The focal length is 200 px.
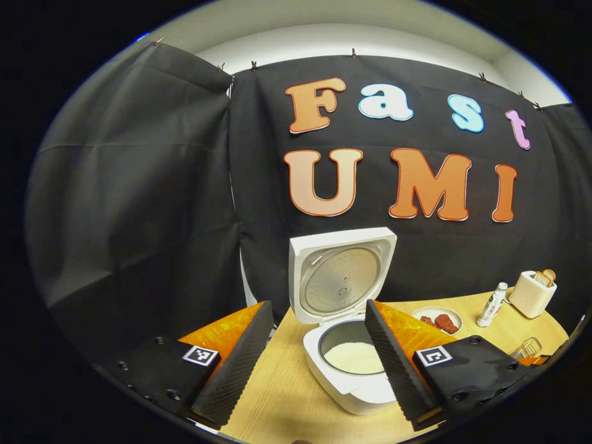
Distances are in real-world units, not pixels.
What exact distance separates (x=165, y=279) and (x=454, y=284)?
1.216 metres

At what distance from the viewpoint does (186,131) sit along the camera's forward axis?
2.062 feet

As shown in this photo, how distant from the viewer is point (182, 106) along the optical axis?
22.77 inches

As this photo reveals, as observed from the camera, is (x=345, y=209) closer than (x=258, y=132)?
Yes

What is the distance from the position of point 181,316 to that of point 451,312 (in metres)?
1.023

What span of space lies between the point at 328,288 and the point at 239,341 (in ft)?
1.079

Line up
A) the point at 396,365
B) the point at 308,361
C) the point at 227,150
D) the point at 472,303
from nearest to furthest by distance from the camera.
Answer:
the point at 396,365 → the point at 308,361 → the point at 472,303 → the point at 227,150

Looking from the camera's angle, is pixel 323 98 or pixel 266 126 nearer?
pixel 323 98

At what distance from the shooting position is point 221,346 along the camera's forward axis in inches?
3.19

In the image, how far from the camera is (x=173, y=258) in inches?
23.65

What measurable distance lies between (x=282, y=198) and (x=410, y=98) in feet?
2.627

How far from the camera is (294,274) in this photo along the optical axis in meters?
0.334

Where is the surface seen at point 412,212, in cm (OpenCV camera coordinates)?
(46.5, -4.5, 68.8)

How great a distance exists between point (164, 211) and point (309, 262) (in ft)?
1.810

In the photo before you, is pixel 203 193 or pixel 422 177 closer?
pixel 422 177

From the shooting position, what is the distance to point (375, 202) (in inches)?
29.02

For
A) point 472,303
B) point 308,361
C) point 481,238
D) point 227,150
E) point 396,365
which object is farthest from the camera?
point 227,150

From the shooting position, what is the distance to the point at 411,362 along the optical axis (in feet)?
0.184

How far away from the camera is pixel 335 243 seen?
0.334 meters

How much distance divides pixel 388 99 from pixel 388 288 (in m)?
0.964

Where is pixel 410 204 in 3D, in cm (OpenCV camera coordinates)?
(45.2, -8.2, 68.5)

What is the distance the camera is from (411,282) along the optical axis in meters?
0.736

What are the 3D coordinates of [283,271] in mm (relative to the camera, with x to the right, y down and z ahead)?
(-70, 292, 993)
